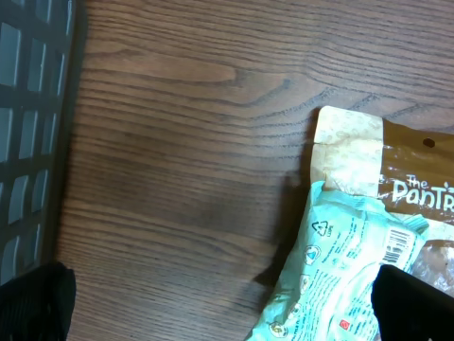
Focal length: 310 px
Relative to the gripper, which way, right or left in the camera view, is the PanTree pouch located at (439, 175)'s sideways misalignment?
Right

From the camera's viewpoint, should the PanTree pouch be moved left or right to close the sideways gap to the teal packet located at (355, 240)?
Left

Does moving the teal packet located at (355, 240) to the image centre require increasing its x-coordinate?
No

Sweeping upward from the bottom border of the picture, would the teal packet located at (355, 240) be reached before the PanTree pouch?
Yes

